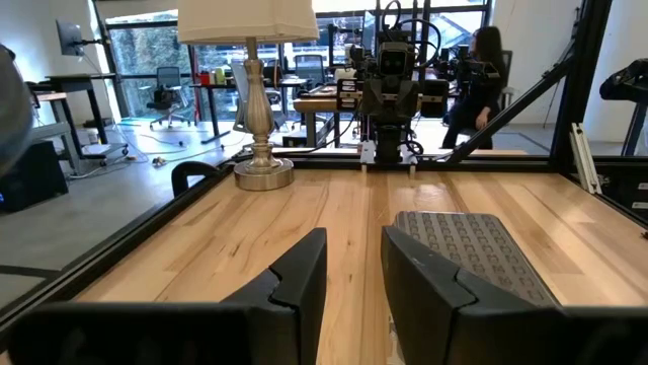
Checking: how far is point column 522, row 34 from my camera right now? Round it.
approximately 361 centimetres
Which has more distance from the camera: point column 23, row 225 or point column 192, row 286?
point column 23, row 225
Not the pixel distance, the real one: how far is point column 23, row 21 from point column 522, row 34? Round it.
approximately 508 centimetres
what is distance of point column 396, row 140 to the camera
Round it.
approximately 73 centimetres
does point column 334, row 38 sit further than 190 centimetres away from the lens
yes
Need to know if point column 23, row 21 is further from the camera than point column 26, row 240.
yes
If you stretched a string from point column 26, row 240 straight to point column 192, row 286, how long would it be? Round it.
approximately 244 centimetres
